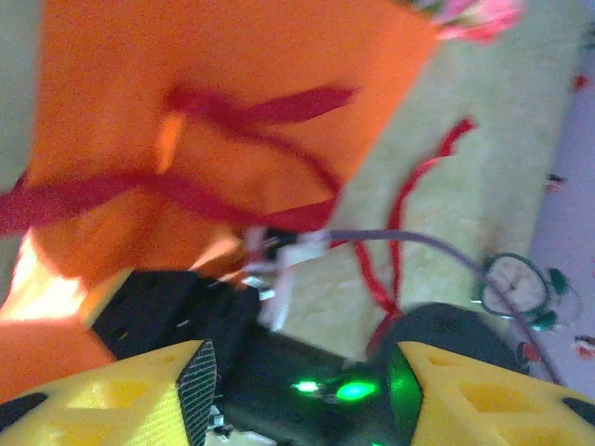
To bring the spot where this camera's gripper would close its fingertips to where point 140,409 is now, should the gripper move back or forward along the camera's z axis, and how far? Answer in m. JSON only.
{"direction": "back", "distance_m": 0.035}

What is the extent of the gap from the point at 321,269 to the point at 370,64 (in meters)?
0.18

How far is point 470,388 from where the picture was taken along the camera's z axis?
2.79 inches

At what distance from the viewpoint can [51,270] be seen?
18.9 cm

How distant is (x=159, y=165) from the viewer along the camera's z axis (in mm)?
222

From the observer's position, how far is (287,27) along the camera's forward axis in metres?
0.23

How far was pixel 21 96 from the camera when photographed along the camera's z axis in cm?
19.6

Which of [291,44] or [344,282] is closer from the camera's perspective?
[291,44]

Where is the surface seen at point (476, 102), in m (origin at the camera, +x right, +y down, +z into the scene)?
(0.215, -0.144, 0.436)

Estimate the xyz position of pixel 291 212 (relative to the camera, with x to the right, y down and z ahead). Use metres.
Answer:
(-0.004, -0.007, 0.248)

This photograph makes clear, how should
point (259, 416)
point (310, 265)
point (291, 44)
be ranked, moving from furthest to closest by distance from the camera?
point (310, 265) → point (291, 44) → point (259, 416)

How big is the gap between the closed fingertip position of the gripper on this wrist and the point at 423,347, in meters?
0.03

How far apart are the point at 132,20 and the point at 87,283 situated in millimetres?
145

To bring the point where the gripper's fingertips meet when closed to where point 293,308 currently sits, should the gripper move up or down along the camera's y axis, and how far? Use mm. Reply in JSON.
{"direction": "down", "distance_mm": 47}

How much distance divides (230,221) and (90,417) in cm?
18.6

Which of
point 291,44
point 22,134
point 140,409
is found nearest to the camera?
point 140,409

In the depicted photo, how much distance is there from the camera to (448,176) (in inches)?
16.90

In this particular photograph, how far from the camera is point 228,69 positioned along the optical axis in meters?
0.23

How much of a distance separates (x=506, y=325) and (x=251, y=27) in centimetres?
60.1

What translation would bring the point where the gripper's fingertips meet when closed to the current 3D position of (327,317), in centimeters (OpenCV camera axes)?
(2.8, 6.3, 26.2)

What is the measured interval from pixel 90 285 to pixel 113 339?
0.05 meters

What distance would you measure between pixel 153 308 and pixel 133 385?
0.12m

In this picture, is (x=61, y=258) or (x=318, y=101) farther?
(x=318, y=101)

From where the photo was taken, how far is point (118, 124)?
0.20 m

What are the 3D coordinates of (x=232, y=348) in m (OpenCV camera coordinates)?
(-0.030, 0.059, 0.171)

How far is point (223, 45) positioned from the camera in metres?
0.22

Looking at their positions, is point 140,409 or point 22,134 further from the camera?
point 22,134
